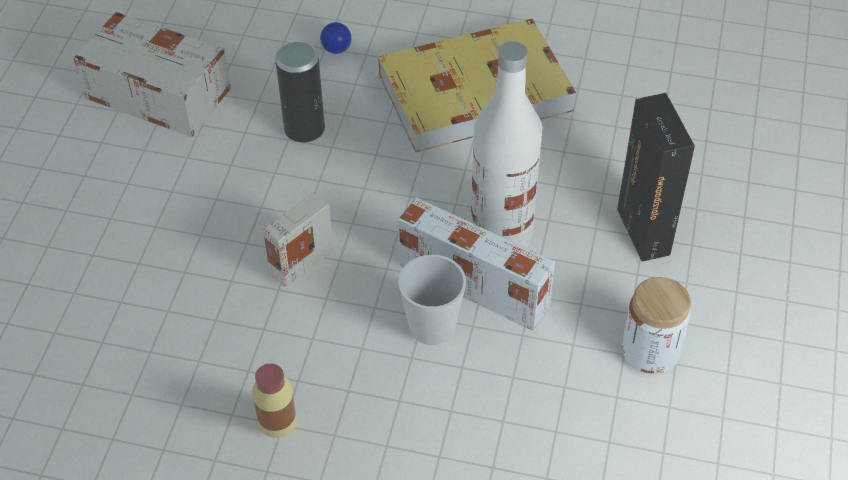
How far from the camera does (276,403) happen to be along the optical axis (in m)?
1.406

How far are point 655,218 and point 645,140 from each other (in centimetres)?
9.8

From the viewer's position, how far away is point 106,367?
1.515m

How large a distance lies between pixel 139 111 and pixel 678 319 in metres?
0.759

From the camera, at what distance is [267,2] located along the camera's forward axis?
1.899 metres

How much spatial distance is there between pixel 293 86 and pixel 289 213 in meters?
0.189

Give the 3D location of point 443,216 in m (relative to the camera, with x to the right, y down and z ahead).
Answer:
(0.022, -0.027, 1.536)

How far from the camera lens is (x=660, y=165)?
4.823 ft

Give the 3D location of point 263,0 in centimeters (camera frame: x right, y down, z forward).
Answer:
(-22.8, -34.0, 190.1)

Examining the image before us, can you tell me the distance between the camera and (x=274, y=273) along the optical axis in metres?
1.581

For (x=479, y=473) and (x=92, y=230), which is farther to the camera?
(x=92, y=230)

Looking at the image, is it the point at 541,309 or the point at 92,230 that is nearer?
the point at 541,309

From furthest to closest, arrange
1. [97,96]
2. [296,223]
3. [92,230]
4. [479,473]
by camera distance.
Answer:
[97,96]
[92,230]
[296,223]
[479,473]

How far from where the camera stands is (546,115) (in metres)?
1.752

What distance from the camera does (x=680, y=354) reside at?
151.0cm

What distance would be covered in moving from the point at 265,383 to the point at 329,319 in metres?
0.181

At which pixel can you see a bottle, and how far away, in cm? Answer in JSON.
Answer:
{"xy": [507, 153], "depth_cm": 146.7}

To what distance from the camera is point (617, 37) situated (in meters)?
1.849
